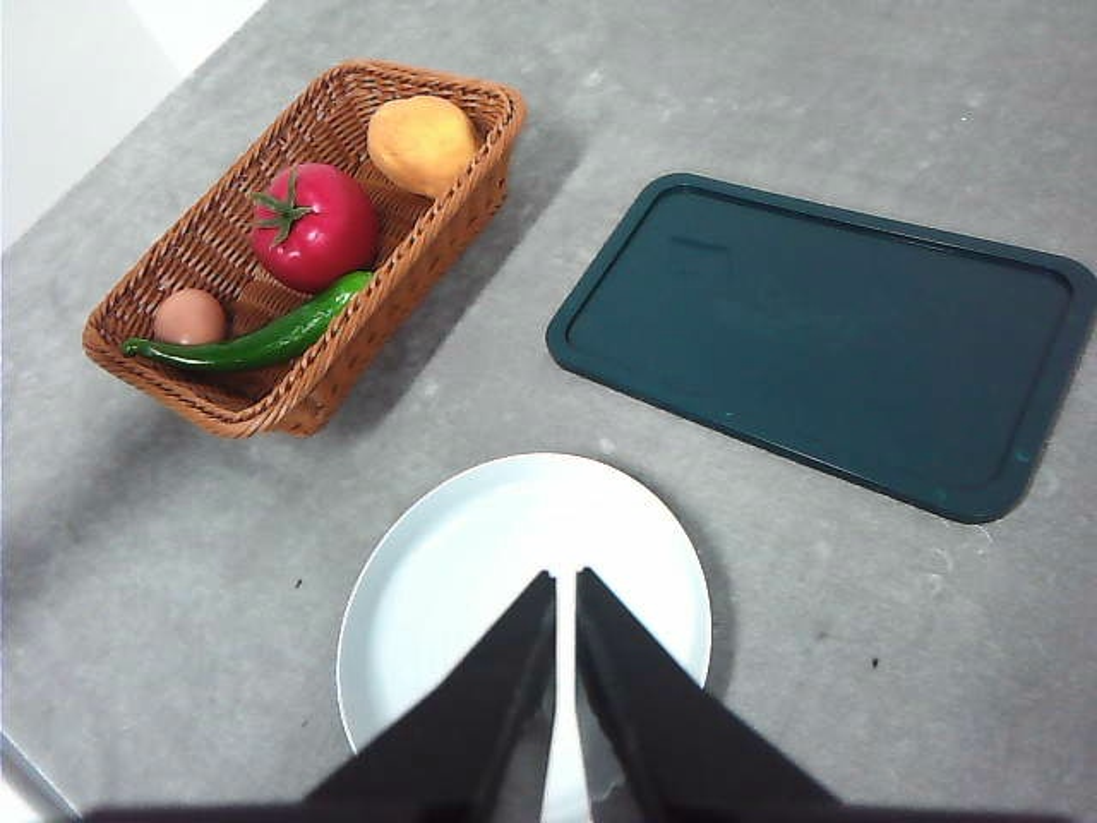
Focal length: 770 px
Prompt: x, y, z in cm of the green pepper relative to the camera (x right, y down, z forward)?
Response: (-19.1, -4.3, 49.0)

